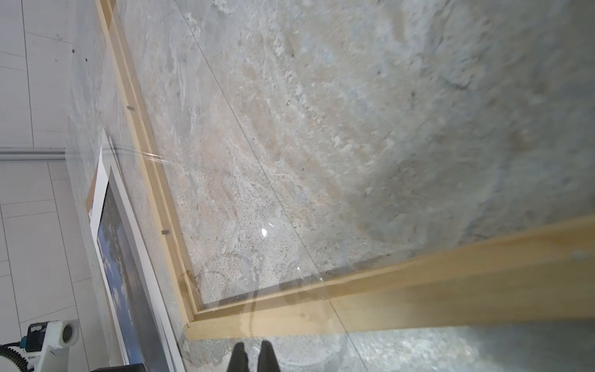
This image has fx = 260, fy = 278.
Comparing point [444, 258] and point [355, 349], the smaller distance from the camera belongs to point [444, 258].
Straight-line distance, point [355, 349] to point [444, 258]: 0.064 m.
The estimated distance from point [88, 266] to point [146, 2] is 0.775 m.
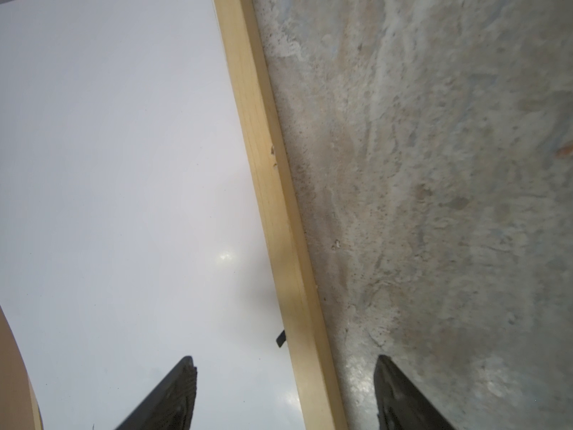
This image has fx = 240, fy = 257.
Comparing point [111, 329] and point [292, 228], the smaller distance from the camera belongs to point [292, 228].
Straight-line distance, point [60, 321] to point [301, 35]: 0.312 m.
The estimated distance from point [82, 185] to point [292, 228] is 0.206 m.
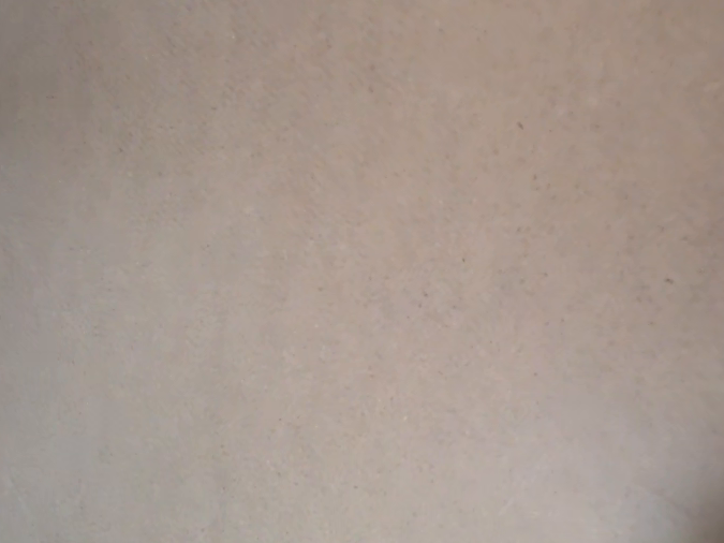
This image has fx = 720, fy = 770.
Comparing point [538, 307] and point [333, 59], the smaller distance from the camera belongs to point [538, 307].
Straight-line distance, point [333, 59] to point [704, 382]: 0.095 m.
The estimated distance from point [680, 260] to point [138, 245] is 0.157 m.
